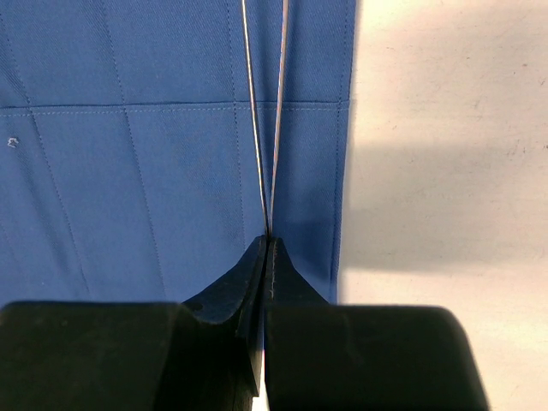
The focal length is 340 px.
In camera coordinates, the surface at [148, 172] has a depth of 15 cm.
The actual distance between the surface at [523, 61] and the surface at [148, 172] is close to 15 cm.
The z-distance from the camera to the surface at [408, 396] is 3 cm.
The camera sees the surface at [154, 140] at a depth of 14 cm.
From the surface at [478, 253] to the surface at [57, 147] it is 19 cm.
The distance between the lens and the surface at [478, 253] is 15 cm.
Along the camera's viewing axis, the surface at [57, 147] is 15 cm out.
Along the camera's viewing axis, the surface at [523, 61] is 12 cm out.
